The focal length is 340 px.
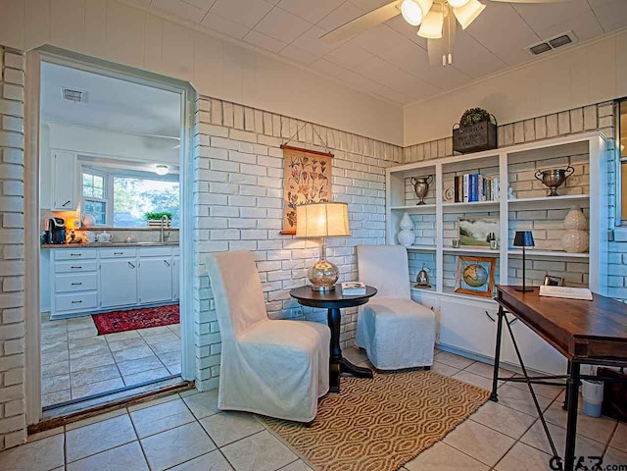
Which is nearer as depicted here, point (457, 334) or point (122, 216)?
point (457, 334)

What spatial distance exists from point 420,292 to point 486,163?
1397mm

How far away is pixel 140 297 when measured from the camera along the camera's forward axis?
16.3 ft

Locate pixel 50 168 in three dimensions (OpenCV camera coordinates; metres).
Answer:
(-3.56, -0.91, 4.64)

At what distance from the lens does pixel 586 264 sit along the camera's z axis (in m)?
2.70

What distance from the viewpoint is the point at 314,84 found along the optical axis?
10.3ft

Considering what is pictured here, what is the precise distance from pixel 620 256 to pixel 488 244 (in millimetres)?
941

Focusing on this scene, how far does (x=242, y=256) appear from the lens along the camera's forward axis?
8.14 feet

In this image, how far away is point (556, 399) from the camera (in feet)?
7.74

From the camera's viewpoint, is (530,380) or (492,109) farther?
(492,109)

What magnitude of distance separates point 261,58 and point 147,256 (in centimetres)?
351

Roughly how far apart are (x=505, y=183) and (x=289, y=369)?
232 centimetres

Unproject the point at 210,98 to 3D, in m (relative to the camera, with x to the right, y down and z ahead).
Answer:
(-0.75, -1.00, 2.50)

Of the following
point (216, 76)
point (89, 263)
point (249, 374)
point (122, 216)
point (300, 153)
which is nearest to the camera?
point (249, 374)

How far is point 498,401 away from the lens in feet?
7.64

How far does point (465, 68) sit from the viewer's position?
3.03m

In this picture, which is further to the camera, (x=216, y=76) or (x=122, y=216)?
(x=122, y=216)

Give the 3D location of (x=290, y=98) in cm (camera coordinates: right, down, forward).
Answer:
(-20, -117, 295)

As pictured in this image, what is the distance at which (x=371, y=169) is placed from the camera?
3.70 metres

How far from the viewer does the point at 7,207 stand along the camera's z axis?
1.85 metres

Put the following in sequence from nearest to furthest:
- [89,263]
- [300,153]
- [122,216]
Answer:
[300,153], [89,263], [122,216]

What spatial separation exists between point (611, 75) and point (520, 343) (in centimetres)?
216

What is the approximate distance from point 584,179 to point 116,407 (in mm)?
3807
